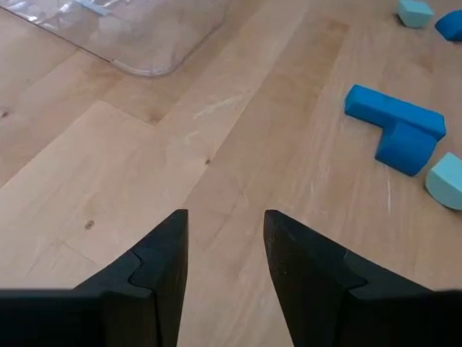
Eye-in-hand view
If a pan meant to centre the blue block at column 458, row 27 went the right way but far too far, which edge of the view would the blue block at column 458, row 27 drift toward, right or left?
Left
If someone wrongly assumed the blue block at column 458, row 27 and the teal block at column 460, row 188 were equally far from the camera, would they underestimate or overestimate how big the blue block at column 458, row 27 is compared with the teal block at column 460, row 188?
Underestimate
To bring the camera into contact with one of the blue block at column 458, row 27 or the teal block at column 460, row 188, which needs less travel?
The teal block
